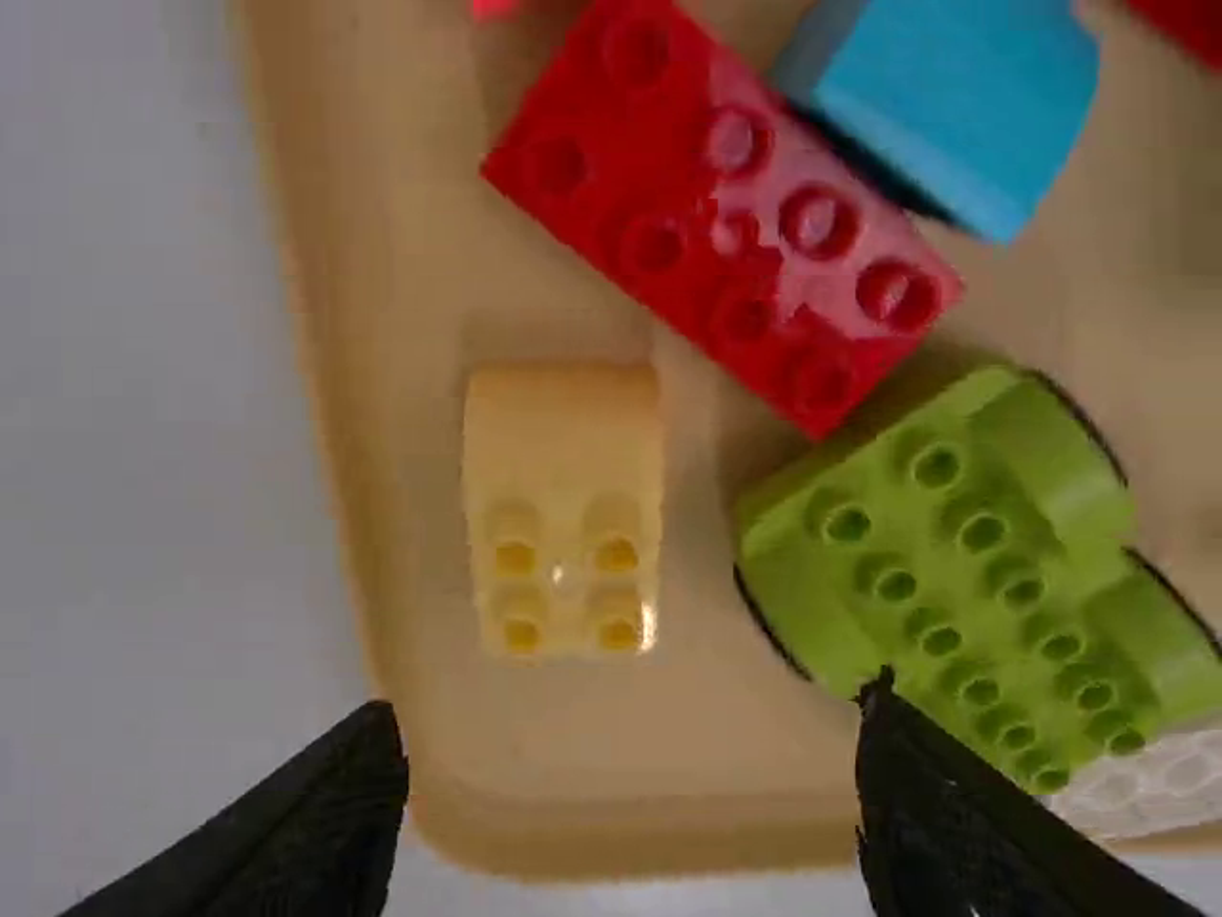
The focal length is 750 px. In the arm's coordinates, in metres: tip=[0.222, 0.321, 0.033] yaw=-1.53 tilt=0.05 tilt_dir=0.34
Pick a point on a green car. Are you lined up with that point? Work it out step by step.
Green car: pixel (974, 583)
Where the gripper would land: (633, 571)
Gap right in the picture ≈ 0.060 m
Gap up in the picture ≈ -0.001 m
Picture right, in the arm's axes = (cos(yaw), sin(yaw)) = (cos(-1.53), sin(-1.53)) = (0.041, -0.999)
Picture up, in the arm's axes = (-sin(yaw), cos(yaw)) = (0.999, 0.041)
Move = gap right * picture right + gap up * picture up = 0.060 * (0.041, -0.999) + (-0.001) * (0.999, 0.041) = (0.001, -0.060) m
Goal = tip + move = (0.222, 0.321) + (0.001, -0.060) = (0.223, 0.261) m
Distance to move = sqrt(0.001^2 + (-0.060)^2) = 0.060 m
Lined up (within 0.02 m)? 0.060 >= 0.02, so no
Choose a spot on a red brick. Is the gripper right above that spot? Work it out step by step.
Red brick: pixel (716, 211)
Where the gripper would land: (633, 571)
Gap right in the picture ≈ 0.011 m
Gap up in the picture ≈ 0.061 m
Picture right, in the arm's axes = (cos(yaw), sin(yaw)) = (cos(-1.53), sin(-1.53)) = (0.041, -0.999)
Picture up, in the arm's axes = (-sin(yaw), cos(yaw)) = (0.999, 0.041)
Move = gap right * picture right + gap up * picture up = 0.011 * (0.041, -0.999) + 0.061 * (0.999, 0.041) = (0.061, -0.008) m
Goal = tip + move = (0.222, 0.321) + (0.061, -0.008) = (0.283, 0.313) m
Distance to move = sqrt(0.061^2 + (-0.008)^2) = 0.062 m
Lined up (within 0.02 m)? 0.062 >= 0.02, so no
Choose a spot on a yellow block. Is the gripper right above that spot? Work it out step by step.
Yellow block: pixel (566, 518)
Where the gripper would land: (633, 571)
Gap right in the picture ≈ -0.012 m
Gap up in the picture ≈ 0.010 m
Picture right, in the arm's axes = (cos(yaw), sin(yaw)) = (cos(-1.53), sin(-1.53)) = (0.041, -0.999)
Picture up, in the arm's axes = (-sin(yaw), cos(yaw)) = (0.999, 0.041)
Move = gap right * picture right + gap up * picture up = -0.012 * (0.041, -0.999) + 0.010 * (0.999, 0.041) = (0.009, 0.012) m
Goal = tip + move = (0.222, 0.321) + (0.009, 0.012) = (0.231, 0.333) m
Distance to move = sqrt(0.009^2 + 0.012^2) = 0.015 m
Lined up (within 0.02 m)? 0.015 < 0.02, so yes
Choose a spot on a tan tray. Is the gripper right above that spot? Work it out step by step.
Tan tray: pixel (652, 841)
Where the gripper would land: (633, 571)
Gap right in the picture ≈ 0.004 m
Gap up in the picture ≈ -0.091 m
Picture right, in the arm's axes = (cos(yaw), sin(yaw)) = (cos(-1.53), sin(-1.53)) = (0.041, -0.999)
Picture up, in the arm's axes = (-sin(yaw), cos(yaw)) = (0.999, 0.041)
Move = gap right * picture right + gap up * picture up = 0.004 * (0.041, -0.999) + (-0.091) * (0.999, 0.041) = (-0.091, -0.008) m
Goal = tip + move = (0.222, 0.321) + (-0.091, -0.008) = (0.131, 0.313) m
Distance to move = sqrt((-0.091)^2 + (-0.008)^2) = 0.091 m
Lined up (within 0.02 m)? 0.091 >= 0.02, so no
